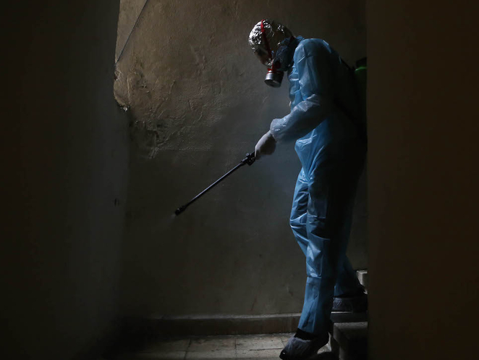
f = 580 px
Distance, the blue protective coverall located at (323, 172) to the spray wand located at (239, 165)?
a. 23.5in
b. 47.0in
a. 23.5in
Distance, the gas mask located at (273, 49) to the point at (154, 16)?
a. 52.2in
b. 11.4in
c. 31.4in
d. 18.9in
c. 31.4in
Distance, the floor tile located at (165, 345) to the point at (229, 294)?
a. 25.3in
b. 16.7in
b. 16.7in
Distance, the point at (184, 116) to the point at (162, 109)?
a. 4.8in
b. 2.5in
a. 4.8in
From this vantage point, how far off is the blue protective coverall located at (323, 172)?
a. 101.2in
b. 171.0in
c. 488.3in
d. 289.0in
a. 101.2in
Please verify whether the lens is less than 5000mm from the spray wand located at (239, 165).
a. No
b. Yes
b. Yes
